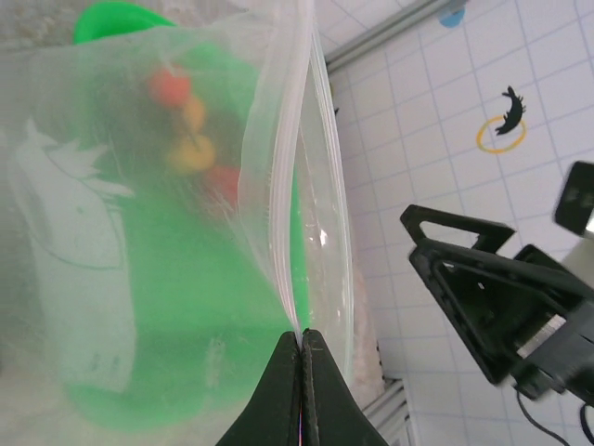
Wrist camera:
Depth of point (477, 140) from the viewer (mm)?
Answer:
678 millimetres.
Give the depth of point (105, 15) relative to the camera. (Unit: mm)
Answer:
319 millimetres.
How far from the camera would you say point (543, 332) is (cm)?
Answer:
18.0 centimetres.
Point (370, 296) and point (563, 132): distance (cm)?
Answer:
47.3 centimetres.
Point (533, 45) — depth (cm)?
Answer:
62.0 centimetres.
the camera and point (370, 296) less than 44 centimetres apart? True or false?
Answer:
False.
